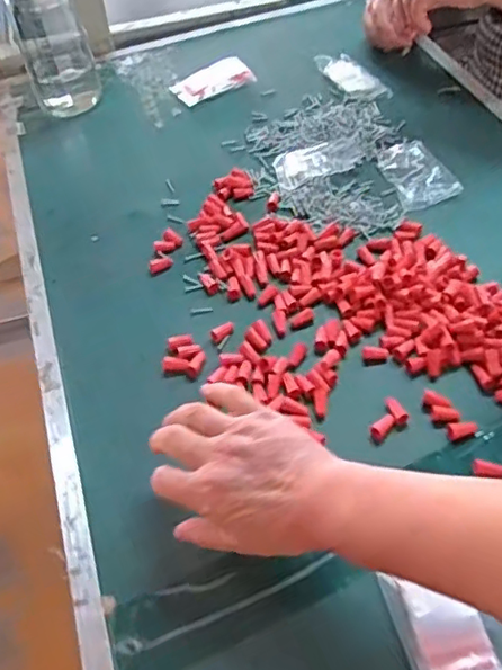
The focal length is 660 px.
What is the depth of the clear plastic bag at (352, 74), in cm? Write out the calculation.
Edges: (319, 55), (376, 97)
Physical size ≈ 9.5 cm
Size in the image = √((376 − 319)² + (97 − 55)²) = 71 px
Distance from the camera = focal length × physical size ÷ size in the image = 660 × 9.5 ÷ 71 = 88.3 cm
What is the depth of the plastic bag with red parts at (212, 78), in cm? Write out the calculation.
Edges: (175, 96), (248, 66)
Physical size ≈ 10.7 cm
Size in the image = √((248 − 175)² + (96 − 66)²) = 79 px
Distance from the camera = focal length × physical size ÷ size in the image = 660 × 10.7 ÷ 79 = 89.4 cm
